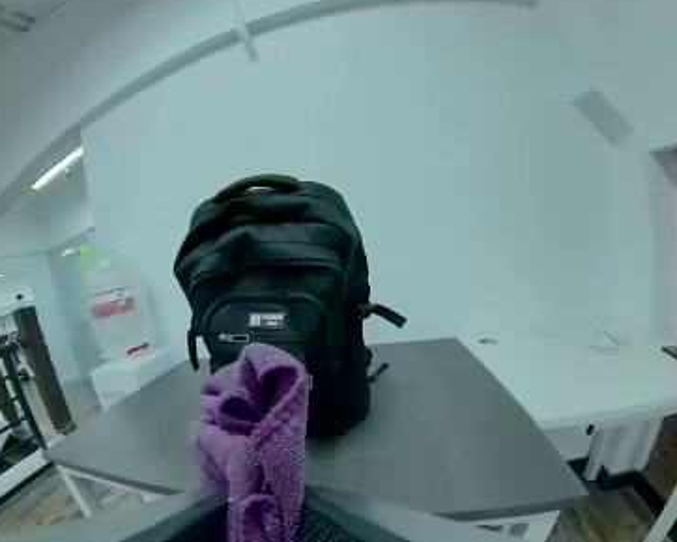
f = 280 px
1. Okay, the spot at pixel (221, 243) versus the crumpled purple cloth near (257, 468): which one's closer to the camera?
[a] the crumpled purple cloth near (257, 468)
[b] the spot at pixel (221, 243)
[a] the crumpled purple cloth near (257, 468)
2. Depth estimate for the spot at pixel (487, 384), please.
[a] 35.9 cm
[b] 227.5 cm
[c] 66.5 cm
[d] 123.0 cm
[c] 66.5 cm
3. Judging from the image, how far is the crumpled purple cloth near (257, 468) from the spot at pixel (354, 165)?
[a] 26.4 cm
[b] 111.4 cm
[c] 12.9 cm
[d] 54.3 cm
[b] 111.4 cm
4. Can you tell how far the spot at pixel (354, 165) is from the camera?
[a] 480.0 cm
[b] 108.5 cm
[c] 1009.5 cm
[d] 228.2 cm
[b] 108.5 cm
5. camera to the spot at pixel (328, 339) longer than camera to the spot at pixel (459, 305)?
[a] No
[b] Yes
[a] No
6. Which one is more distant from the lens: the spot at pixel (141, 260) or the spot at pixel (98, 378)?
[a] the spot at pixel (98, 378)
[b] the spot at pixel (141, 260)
[b] the spot at pixel (141, 260)
